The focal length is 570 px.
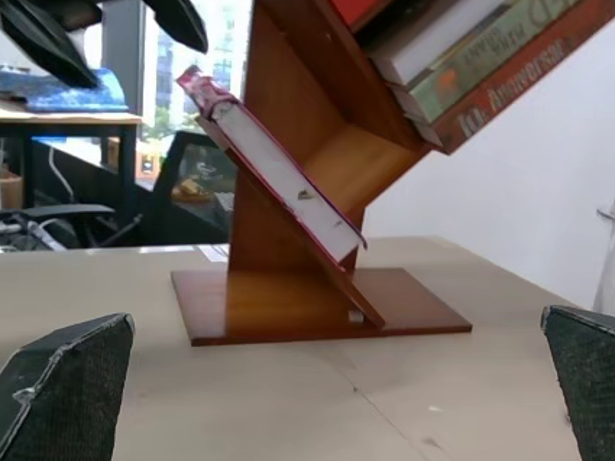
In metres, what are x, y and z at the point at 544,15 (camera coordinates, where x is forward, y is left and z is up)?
(0.493, -0.198, 0.180)

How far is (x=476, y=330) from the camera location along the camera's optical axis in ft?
1.92

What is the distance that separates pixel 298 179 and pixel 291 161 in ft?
0.06

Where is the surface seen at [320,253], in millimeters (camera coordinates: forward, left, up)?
(515, -11, -21)

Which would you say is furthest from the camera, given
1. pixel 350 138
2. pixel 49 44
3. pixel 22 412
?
pixel 350 138

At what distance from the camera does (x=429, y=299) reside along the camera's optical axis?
25.06 inches

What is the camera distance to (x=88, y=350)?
82 millimetres

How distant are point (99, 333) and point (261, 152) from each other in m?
0.39

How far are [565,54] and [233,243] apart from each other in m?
0.38

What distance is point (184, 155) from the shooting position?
1.22 meters

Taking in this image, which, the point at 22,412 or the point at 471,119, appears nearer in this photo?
the point at 22,412

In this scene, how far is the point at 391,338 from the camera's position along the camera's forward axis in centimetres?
54.9

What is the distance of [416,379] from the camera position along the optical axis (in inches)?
18.83

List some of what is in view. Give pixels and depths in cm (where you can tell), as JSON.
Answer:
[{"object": "bookshelf", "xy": [308, 304]}, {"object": "book", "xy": [269, 158], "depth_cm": 47.3}]

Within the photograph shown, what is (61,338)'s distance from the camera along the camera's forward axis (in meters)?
0.08

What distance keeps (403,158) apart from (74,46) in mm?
298

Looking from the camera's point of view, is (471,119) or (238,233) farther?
(238,233)

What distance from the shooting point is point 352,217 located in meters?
0.55
